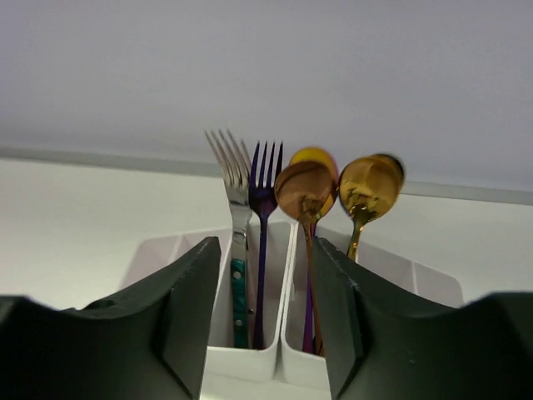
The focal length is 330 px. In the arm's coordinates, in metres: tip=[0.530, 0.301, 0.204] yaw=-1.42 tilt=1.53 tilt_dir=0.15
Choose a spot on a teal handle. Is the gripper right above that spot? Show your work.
Teal handle: pixel (240, 302)
Spot straight below the gripper: (269, 356)
Gap right in the picture ≈ -0.021 m
Gap up in the picture ≈ 0.018 m
Picture right, in the arm's axes = (cos(yaw), sin(yaw)) = (cos(-1.42), sin(-1.42)) = (0.150, -0.989)
Picture up, in the arm's axes = (-sin(yaw), cos(yaw)) = (0.989, 0.150)
Move = gap right × picture right + gap up × picture up = -0.021 × (0.150, -0.989) + 0.018 × (0.989, 0.150) = (0.015, 0.023) m
New position = tip + move = (0.530, 0.301) + (0.015, 0.023) = (0.545, 0.324) m
Length of the move = √(0.015² + 0.023²) = 0.027 m
Lined up (within 0.02 m)? 0.027 ≥ 0.02, so no
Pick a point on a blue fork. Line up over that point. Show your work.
Blue fork: pixel (264, 208)
Spot straight below the gripper: (269, 356)
Gap right in the picture ≈ -0.002 m
Gap up in the picture ≈ 0.067 m
Picture right, in the arm's axes = (cos(yaw), sin(yaw)) = (cos(-1.42), sin(-1.42)) = (0.150, -0.989)
Picture up, in the arm's axes = (-sin(yaw), cos(yaw)) = (0.989, 0.150)
Move = gap right × picture right + gap up × picture up = -0.002 × (0.150, -0.989) + 0.067 × (0.989, 0.150) = (0.066, 0.012) m
New position = tip + move = (0.530, 0.301) + (0.066, 0.012) = (0.596, 0.313) m
Length of the move = √(0.066² + 0.012²) = 0.067 m
Lined up before the move (within 0.02 m)? 0.067 ≥ 0.02, so no
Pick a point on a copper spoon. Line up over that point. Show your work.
Copper spoon: pixel (305, 188)
Spot straight below the gripper: (269, 356)
Gap right in the picture ≈ 0.025 m
Gap up in the picture ≈ 0.058 m
Picture right, in the arm's axes = (cos(yaw), sin(yaw)) = (cos(-1.42), sin(-1.42)) = (0.150, -0.989)
Picture up, in the arm's axes = (-sin(yaw), cos(yaw)) = (0.989, 0.150)
Move = gap right × picture right + gap up × picture up = 0.025 × (0.150, -0.989) + 0.058 × (0.989, 0.150) = (0.061, -0.016) m
New position = tip + move = (0.530, 0.301) + (0.061, -0.016) = (0.591, 0.285) m
Length of the move = √(0.061² + (-0.016)²) = 0.063 m
Lined up before the move (within 0.02 m)? 0.063 ≥ 0.02, so no
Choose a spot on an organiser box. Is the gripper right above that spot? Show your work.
Organiser box: pixel (241, 360)
Spot straight below the gripper: (269, 356)
Gap right in the picture ≈ -0.017 m
Gap up in the picture ≈ -0.027 m
Picture right, in the arm's axes = (cos(yaw), sin(yaw)) = (cos(-1.42), sin(-1.42)) = (0.150, -0.989)
Picture up, in the arm's axes = (-sin(yaw), cos(yaw)) = (0.989, 0.150)
Move = gap right × picture right + gap up × picture up = -0.017 × (0.150, -0.989) + (-0.027) × (0.989, 0.150) = (-0.029, 0.013) m
New position = tip + move = (0.530, 0.301) + (-0.029, 0.013) = (0.501, 0.314) m
Length of the move = √((-0.029)² + 0.013²) = 0.032 m
Lined up (within 0.02 m)? 0.032 ≥ 0.02, so no
